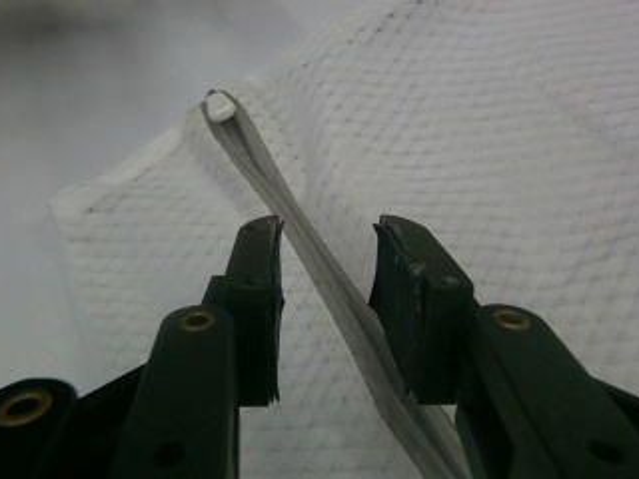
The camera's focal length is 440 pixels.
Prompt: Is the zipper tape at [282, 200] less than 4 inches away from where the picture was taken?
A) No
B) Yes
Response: A)

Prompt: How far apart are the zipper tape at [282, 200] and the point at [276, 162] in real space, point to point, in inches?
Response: 0.7 inches

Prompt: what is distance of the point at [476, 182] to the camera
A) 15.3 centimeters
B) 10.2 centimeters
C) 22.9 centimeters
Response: A)

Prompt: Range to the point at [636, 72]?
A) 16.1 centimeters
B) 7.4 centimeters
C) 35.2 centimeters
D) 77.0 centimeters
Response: A)

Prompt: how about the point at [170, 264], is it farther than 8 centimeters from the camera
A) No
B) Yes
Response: B)

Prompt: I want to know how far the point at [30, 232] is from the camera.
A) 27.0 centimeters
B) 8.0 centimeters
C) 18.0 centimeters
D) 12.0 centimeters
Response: C)

